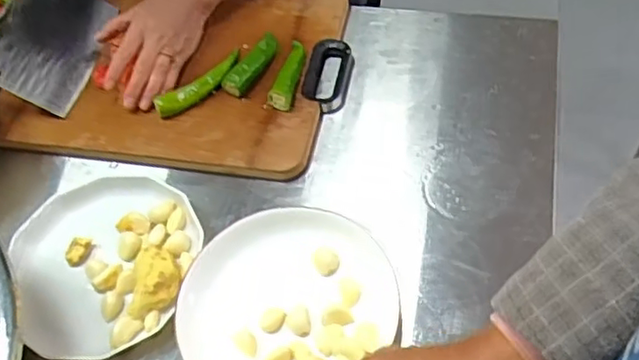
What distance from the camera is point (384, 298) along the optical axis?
58.0 cm

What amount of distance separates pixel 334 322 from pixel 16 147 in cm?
43.8

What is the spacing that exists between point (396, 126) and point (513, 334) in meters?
0.387

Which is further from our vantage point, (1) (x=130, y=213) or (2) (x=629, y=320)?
(1) (x=130, y=213)

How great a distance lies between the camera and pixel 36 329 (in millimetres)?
614

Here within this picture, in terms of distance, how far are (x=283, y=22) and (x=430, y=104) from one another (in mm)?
227

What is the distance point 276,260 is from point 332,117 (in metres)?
0.207

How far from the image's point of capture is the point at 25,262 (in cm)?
64.8

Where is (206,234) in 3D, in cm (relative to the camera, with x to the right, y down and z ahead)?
(-11.7, 5.7, 65.2)

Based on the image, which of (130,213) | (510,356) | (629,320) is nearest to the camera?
(629,320)

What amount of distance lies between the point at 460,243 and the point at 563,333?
283 millimetres

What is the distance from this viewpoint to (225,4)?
80.0cm

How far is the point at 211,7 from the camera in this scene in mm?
784

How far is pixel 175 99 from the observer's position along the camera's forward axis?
71.7 cm

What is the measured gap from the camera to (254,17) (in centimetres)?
80.3

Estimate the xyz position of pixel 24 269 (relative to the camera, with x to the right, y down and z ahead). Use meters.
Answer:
(-0.302, 0.091, 0.644)

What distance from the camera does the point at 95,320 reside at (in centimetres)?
60.6

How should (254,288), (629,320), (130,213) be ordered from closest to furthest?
(629,320) → (254,288) → (130,213)

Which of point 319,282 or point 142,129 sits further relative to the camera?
point 142,129

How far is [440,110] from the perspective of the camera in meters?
0.716

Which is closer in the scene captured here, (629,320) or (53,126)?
(629,320)

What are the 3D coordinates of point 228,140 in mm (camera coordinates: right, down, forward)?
(-101, -44, 700)

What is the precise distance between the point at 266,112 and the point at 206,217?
13.6cm
